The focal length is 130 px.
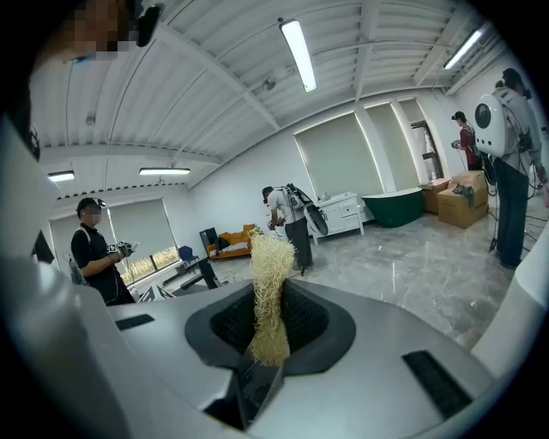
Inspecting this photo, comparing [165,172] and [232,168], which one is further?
[232,168]

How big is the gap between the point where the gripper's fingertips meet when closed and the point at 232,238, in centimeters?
376.1

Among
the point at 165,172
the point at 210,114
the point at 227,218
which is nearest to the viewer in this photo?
the point at 210,114

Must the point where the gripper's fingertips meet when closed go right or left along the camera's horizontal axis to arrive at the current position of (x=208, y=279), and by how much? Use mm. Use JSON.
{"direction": "left", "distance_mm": 275}

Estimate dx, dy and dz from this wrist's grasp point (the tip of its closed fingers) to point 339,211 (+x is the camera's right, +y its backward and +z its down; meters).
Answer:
(1.203, -2.145, -0.155)

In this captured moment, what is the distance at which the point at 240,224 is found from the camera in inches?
147.68

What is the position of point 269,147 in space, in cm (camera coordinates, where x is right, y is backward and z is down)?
(-11.8, -305.0, -174.3)

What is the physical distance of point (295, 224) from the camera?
5.581ft

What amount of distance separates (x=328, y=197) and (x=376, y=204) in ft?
3.200

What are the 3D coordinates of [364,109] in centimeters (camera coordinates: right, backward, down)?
(198.6, -202.9, -238.7)

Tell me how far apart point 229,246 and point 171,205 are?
99.64 inches

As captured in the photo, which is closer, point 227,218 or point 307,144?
point 307,144

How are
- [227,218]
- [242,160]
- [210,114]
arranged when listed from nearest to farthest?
[210,114]
[242,160]
[227,218]

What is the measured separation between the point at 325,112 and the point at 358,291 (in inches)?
137.03

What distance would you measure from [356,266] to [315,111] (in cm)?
300.8

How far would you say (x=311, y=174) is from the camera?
2888 mm

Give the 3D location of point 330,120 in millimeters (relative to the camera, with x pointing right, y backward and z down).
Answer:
(1299, -2456, -2231)

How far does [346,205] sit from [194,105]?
3.002m

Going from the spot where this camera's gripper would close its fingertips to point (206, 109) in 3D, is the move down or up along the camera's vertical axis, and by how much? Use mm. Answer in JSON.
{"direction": "up", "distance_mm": 1777}

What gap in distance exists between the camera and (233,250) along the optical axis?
10.374ft

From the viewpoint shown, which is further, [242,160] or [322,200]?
[242,160]

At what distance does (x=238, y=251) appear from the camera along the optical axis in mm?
3102

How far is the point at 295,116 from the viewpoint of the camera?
2443 millimetres

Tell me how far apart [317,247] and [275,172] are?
6.562 feet

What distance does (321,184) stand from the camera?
2.853m

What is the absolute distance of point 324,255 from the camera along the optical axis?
2.007 meters

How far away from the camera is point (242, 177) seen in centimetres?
344.7
